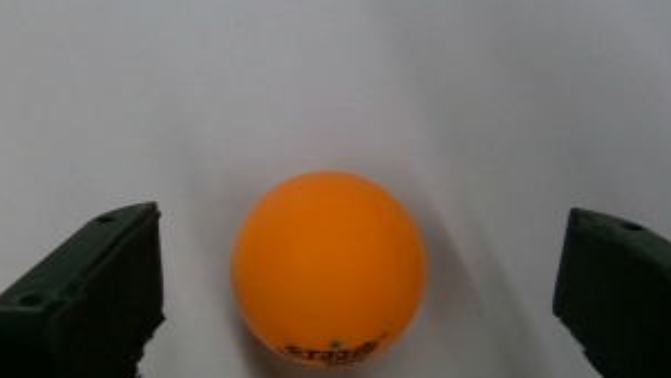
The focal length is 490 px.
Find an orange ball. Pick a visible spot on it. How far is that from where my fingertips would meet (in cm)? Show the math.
Where the fingertips would meet: at (348, 220), depth: about 11.2 cm
Orange ball: at (329, 265), depth: about 8.7 cm
Forward = object depth - fingertip depth = 8.7 - 11.2 = -2.5 cm
Right of the fingertips: about -0.5 cm
Down from the fingertips: about 0.7 cm
Distance = sqrt(forward^2 + right^2 + down^2) = sqrt((-2.5)^2 + (-0.5)^2 + 0.7^2) = 2.6 cm
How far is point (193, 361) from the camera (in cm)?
12.1
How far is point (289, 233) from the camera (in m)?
0.092
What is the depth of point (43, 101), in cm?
13.6
